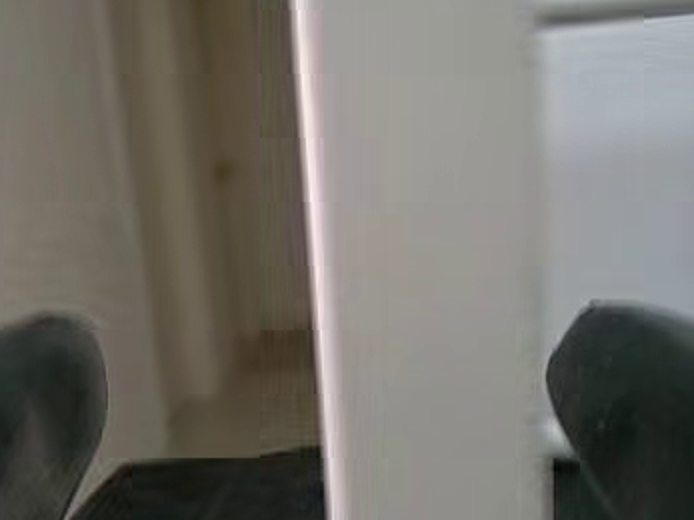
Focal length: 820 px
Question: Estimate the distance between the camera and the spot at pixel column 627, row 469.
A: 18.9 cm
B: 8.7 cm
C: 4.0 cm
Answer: B

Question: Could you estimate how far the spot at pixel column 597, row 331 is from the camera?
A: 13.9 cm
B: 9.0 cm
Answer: B

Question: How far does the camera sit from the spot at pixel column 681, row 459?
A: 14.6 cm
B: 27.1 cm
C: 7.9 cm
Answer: C

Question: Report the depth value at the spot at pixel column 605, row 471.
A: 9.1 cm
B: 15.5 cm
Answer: A

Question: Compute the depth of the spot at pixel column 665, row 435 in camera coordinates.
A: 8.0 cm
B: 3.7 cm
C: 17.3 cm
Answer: A

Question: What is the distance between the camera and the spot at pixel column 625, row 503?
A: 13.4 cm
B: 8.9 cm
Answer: B

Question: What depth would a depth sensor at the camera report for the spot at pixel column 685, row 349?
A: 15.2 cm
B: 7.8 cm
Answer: B

